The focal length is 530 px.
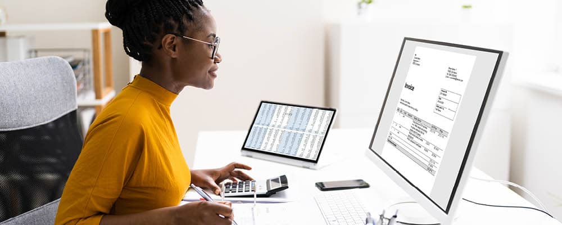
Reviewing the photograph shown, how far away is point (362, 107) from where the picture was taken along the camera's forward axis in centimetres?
281

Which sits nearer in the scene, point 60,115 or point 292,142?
point 60,115

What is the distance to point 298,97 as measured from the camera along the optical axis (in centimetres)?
289

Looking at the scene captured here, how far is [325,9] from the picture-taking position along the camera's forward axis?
2.84 meters

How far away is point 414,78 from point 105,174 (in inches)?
28.6

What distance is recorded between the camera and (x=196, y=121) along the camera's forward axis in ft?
9.29

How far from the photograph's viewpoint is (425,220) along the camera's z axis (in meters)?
1.16

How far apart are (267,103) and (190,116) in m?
1.14

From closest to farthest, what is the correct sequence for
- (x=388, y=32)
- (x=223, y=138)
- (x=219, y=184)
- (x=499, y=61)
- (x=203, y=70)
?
(x=499, y=61)
(x=203, y=70)
(x=219, y=184)
(x=223, y=138)
(x=388, y=32)

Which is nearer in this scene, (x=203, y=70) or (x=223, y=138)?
(x=203, y=70)

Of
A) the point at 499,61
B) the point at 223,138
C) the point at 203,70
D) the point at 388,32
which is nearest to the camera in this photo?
the point at 499,61

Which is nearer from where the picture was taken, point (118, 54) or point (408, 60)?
point (408, 60)

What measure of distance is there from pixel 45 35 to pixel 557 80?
268 cm

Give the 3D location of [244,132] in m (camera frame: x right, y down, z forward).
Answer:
(-0.14, 0.08, 2.05)

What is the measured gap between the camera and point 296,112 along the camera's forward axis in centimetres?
169

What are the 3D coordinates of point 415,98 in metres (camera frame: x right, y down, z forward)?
(0.31, -0.03, 1.22)

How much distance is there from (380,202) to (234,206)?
1.16 feet

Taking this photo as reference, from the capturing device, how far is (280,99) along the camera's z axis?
287 centimetres

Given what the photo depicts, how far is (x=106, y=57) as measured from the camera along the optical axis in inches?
108

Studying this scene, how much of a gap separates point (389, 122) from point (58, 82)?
0.82m

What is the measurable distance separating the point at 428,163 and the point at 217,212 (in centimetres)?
45

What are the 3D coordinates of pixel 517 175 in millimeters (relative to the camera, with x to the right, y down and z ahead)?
(1287, 344, 2887)

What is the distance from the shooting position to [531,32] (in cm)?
300
